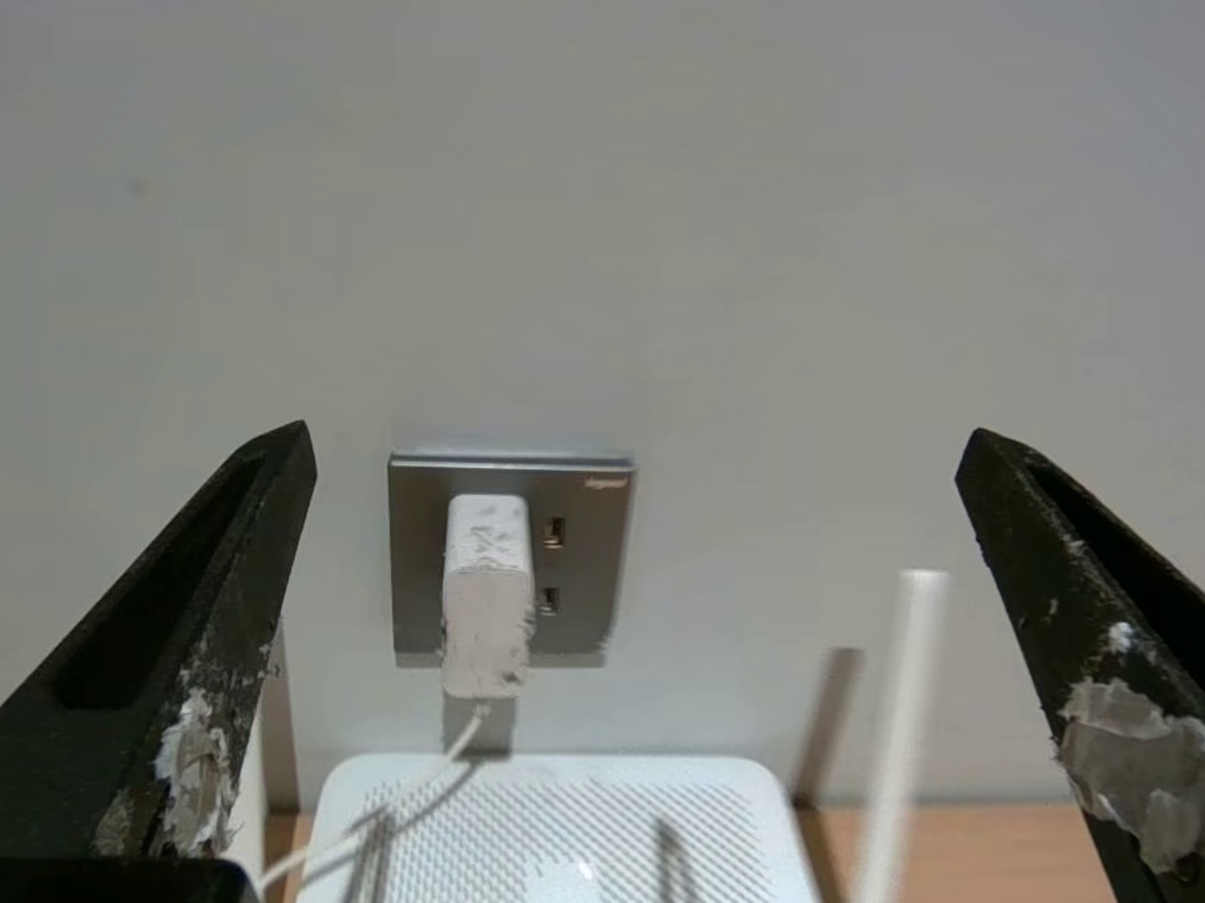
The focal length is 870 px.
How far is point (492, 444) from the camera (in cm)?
31.7
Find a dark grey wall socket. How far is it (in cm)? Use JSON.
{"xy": [573, 490], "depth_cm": 32.3}
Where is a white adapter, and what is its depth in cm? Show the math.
Position in the image: (486, 569)
Edge pixels: (488, 495), (488, 697)
Span in pixels = 697 - 495 = 202 px
True span ~ 7.3 cm
Depth = focal length * true span / span in pixels = 870 * 7.3 / 202 = 31.4 cm
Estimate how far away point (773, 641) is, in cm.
36.9
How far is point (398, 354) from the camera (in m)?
0.300
